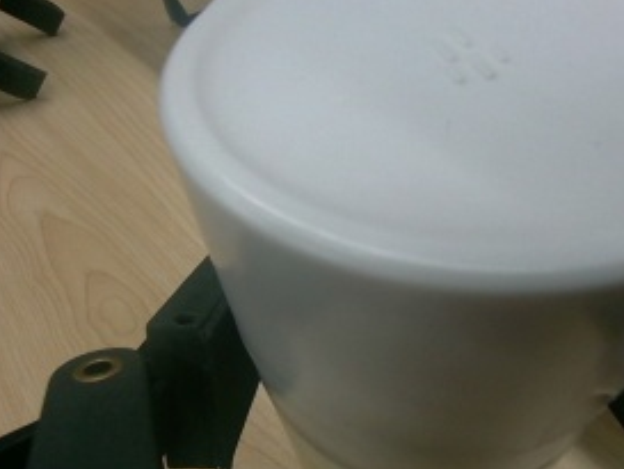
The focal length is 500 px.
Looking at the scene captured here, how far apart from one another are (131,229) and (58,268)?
1.48 inches

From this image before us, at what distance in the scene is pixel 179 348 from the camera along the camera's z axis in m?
0.072

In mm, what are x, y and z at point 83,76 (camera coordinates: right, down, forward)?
(-162, -113, 379)

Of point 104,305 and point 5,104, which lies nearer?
point 104,305

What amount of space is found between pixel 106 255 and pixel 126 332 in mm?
54

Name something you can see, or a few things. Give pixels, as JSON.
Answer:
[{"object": "lid", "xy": [478, 106]}]

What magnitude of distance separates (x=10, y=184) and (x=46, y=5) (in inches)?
7.13

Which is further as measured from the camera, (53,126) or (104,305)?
(53,126)

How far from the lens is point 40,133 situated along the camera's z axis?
1.103 ft

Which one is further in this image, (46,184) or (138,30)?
(138,30)

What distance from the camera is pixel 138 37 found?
0.411 meters

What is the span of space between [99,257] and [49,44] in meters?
0.246

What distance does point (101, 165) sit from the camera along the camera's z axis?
0.309 meters

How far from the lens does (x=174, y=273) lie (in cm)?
24.6

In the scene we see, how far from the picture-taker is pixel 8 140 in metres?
0.334

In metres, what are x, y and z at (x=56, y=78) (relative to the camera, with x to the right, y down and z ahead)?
(-0.181, -0.112, 0.381)

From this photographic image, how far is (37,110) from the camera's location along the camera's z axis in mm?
354

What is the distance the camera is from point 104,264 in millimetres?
258
